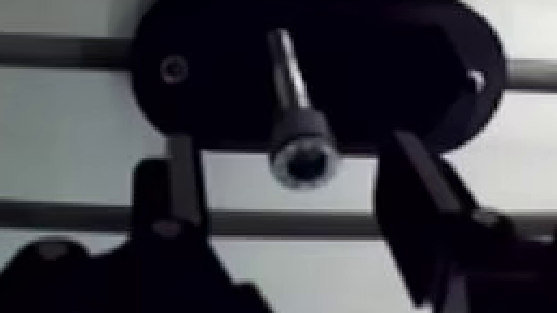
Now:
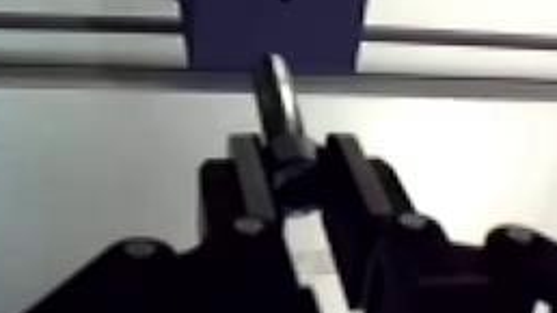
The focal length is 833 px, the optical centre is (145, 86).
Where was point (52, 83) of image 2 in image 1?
out of view
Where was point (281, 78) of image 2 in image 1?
moved
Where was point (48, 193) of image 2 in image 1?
out of view
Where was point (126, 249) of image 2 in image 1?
on the gripper
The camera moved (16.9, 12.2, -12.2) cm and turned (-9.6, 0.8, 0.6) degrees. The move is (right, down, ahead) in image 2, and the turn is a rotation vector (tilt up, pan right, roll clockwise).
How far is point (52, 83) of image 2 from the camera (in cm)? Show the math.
Match in image 1: out of view, so can't triangulate
Estimated depth ≈ 42.6 cm
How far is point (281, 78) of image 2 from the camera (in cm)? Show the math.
Match in image 1: it moved, so can't triangulate
Estimated depth ≈ 19.8 cm
